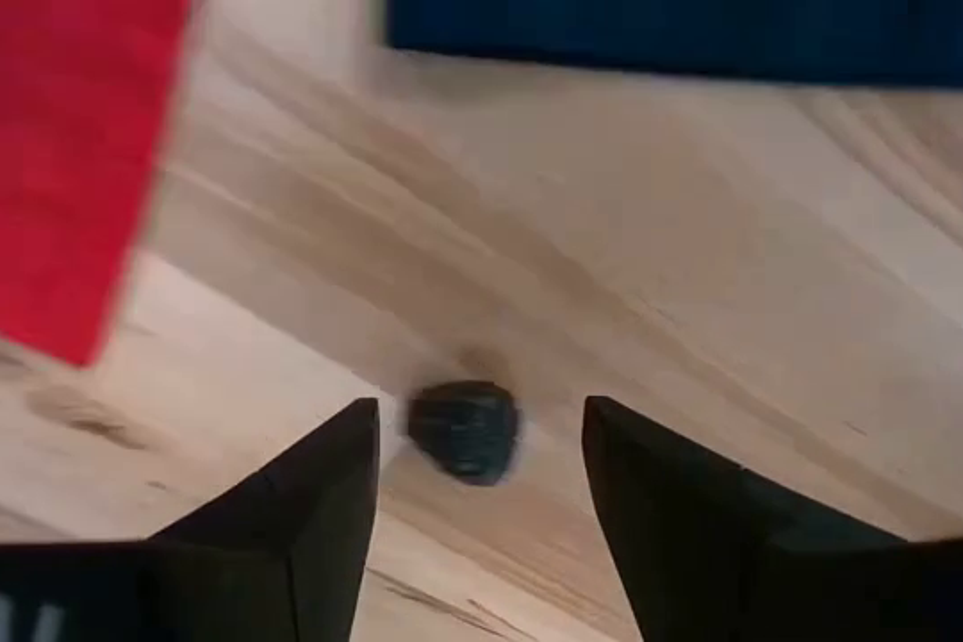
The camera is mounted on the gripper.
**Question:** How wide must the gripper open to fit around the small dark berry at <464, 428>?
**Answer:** 2.6 cm

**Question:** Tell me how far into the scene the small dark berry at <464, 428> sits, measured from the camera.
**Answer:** 12.9 cm

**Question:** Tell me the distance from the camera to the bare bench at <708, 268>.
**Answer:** 12.5 cm

